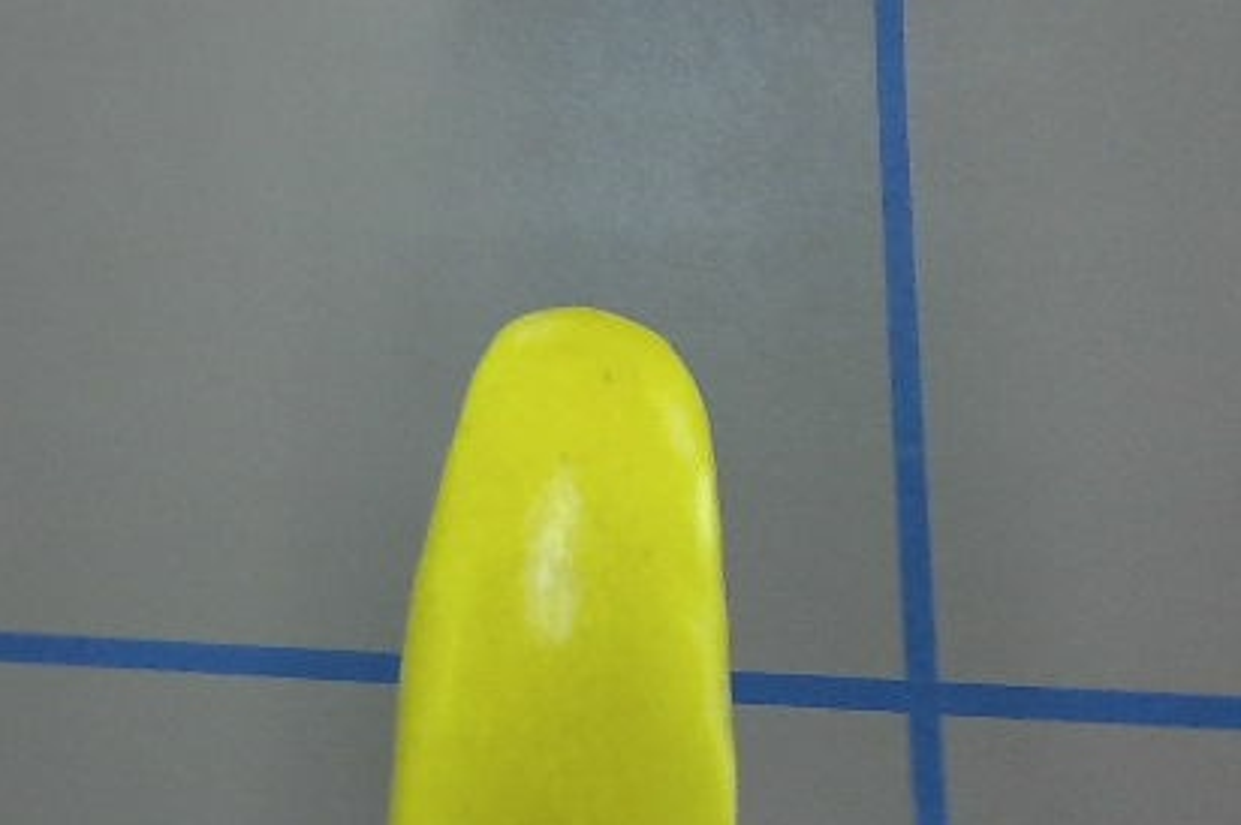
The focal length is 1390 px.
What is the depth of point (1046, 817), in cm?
42.3
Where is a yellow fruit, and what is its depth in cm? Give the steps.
Pixel: (564, 748)
Edges: (405, 657), (727, 657)
Apparent span = 727 - 405 = 322 px
Real span ~ 3.5 cm
Distance from the camera = focal length * real span / apparent span = 1390 * 3.5 / 322 = 15.1 cm
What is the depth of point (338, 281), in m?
0.515
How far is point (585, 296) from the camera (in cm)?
49.9
